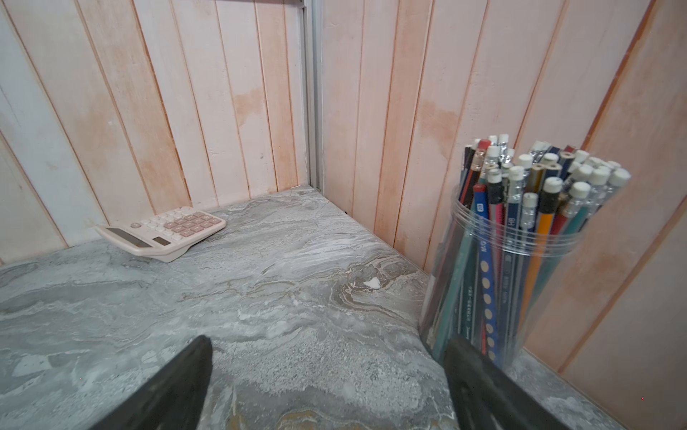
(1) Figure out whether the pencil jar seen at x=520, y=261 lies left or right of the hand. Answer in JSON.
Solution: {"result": "right"}
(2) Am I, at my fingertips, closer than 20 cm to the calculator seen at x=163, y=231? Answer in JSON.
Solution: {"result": false}
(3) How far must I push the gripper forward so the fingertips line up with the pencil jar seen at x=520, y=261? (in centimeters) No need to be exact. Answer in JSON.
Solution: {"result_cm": 7}
